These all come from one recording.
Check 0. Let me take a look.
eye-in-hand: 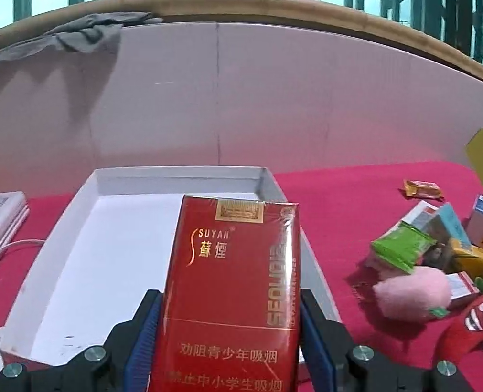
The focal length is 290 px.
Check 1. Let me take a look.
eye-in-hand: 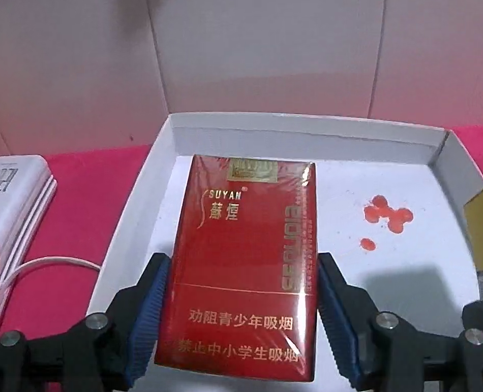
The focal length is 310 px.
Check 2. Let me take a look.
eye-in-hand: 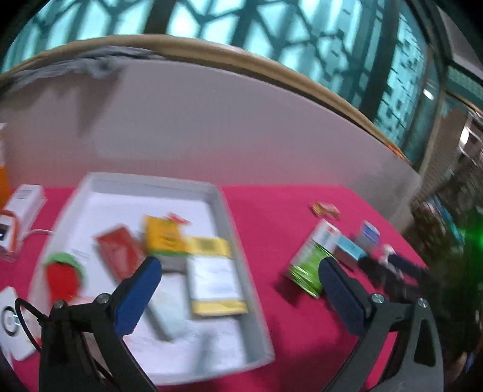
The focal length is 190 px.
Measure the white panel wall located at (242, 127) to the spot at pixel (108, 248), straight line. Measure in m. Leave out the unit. 0.328
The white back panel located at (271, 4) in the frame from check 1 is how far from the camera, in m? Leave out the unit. 0.211
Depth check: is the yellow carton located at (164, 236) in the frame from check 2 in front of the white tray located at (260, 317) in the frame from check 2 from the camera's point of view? no
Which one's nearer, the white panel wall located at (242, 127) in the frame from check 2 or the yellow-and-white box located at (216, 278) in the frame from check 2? yellow-and-white box
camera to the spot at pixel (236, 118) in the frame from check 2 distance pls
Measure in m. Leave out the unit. 0.357
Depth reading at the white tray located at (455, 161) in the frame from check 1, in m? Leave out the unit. 0.224
